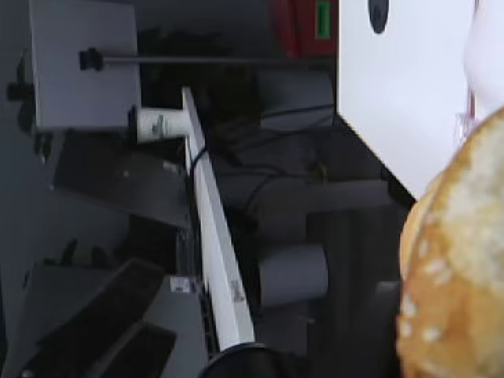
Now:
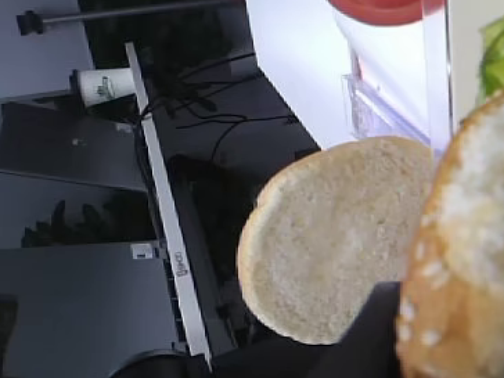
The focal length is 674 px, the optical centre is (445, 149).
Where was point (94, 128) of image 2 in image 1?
[143, 163]
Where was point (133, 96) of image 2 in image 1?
[184, 138]
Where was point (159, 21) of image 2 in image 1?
[203, 75]
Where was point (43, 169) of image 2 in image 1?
[95, 194]
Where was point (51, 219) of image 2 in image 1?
[62, 257]
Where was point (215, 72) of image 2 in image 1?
[246, 130]
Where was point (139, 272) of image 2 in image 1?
[174, 305]
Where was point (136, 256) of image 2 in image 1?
[174, 289]
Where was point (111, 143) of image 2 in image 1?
[157, 179]
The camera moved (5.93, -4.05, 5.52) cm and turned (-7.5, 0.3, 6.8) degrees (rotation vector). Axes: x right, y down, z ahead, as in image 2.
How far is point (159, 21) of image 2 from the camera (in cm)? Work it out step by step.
In image 1: (203, 75)
Lens distortion: small
Without the rotation = (203, 75) rotated by (7.5, -0.3, -6.8) degrees = (181, 14)
Disparity in x = 181 − 159 = 22 px
Pixels from centre = 181 − 445 = -264 px
Depth = (focal length × move right − pixels from centre × move ahead) ÷ disparity = (674 × 5.93 − (-264) × 5.52) ÷ 22 = (3996.82 − (-1457.28)) ÷ 22 = 5454.1 ÷ 22 = 247.9 cm
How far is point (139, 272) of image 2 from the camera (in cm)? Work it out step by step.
In image 1: (174, 305)
Lens distortion: small
Without the rotation = (174, 305) rotated by (7.5, -0.3, -6.8) degrees = (191, 245)
Disparity in x = 191 − 139 = 52 px
Pixels from centre = 191 − 445 = -254 px
Depth = (focal length × move right − pixels from centre × move ahead) ÷ disparity = (674 × 5.93 − (-254) × 5.52) ÷ 52 = (3996.82 − (-1402.08)) ÷ 52 = 5398.9 ÷ 52 = 103.8 cm
